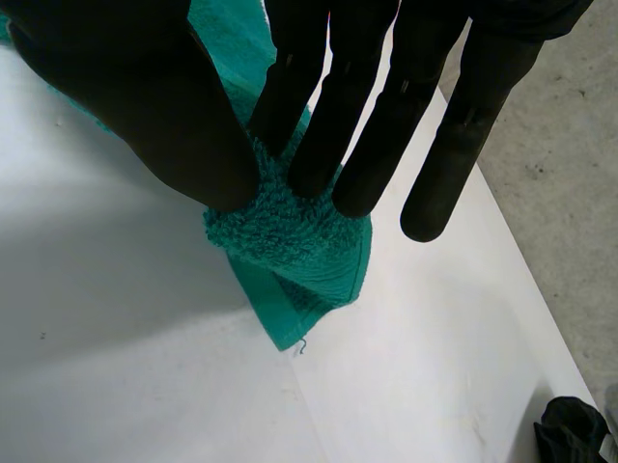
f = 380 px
the spot at pixel (157,312) depth value: 6.1 inches.
the spot at pixel (63,307) depth value: 5.2 inches.
the spot at pixel (451,301) depth value: 13.7 inches.
the spot at pixel (401,377) depth value: 9.9 inches.
the spot at pixel (487,402) depth value: 12.6 inches.
the spot at pixel (235,265) depth value: 7.6 inches.
direct distance the spot at pixel (451,301)–the spot at pixel (401,377): 4.8 inches.
